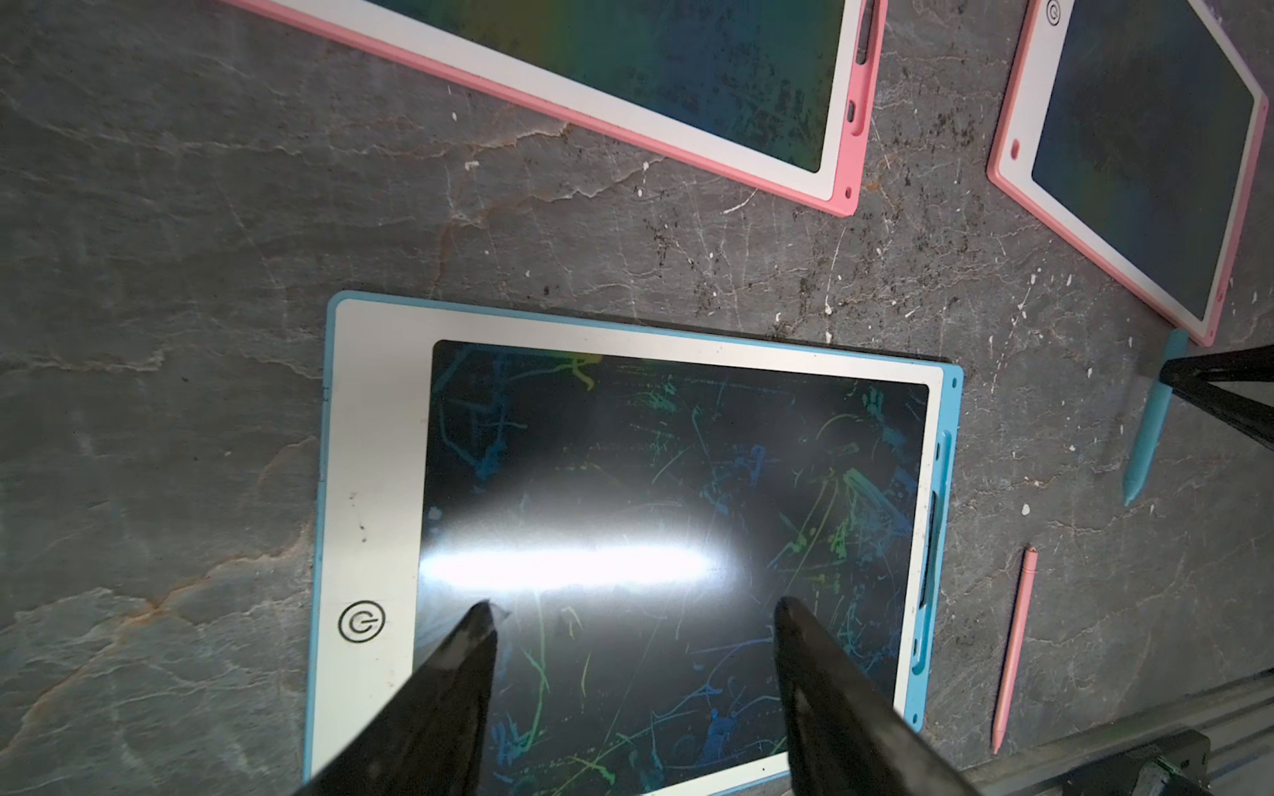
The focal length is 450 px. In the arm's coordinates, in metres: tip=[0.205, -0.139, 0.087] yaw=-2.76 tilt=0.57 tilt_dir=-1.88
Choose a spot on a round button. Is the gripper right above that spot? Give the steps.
Round button: at (360, 625)
Where the gripper would land: (559, 524)
Offset right in the image ≈ -0.064 m
Offset up in the image ≈ -0.023 m
Image right, in the arm's axes = (cos(yaw), sin(yaw)) = (cos(-2.76), sin(-2.76)) = (-0.928, -0.372)
Image up, in the arm's axes = (-sin(yaw), cos(yaw)) = (0.372, -0.928)
Move = offset right · image right + offset up · image up = -0.064 · (-0.928, -0.372) + (-0.023) · (0.372, -0.928) = (0.051, 0.045) m
Target = tip + move = (0.205, -0.139) + (0.051, 0.045) = (0.256, -0.094) m
Length of the move = √(0.051² + 0.045²) = 0.068 m
Lined up (within 0.02 m)? 0.068 ≥ 0.02, so no
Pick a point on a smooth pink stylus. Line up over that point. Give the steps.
Smooth pink stylus: at (1032, 554)
Where the gripper would land: (559, 524)
Offset right in the image ≈ 0.286 m
Offset up in the image ≈ -0.053 m
Image right, in the arm's axes = (cos(yaw), sin(yaw)) = (cos(-2.76), sin(-2.76)) = (-0.928, -0.372)
Image up, in the arm's axes = (-sin(yaw), cos(yaw)) = (0.372, -0.928)
Move = offset right · image right + offset up · image up = 0.286 · (-0.928, -0.372) + (-0.053) · (0.372, -0.928) = (-0.285, -0.057) m
Target = tip + move = (0.205, -0.139) + (-0.285, -0.057) = (-0.080, -0.196) m
Length of the move = √((-0.285)² + (-0.057)²) = 0.291 m
Lined up to begin with (within 0.02 m)? 0.291 ≥ 0.02, so no
